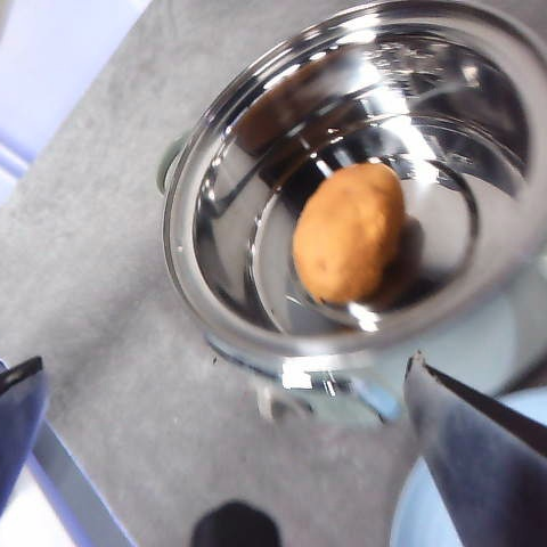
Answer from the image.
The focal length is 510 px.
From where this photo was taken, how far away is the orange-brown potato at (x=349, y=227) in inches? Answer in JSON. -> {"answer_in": 12.0}
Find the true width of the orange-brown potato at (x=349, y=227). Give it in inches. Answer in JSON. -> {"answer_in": 2.5}
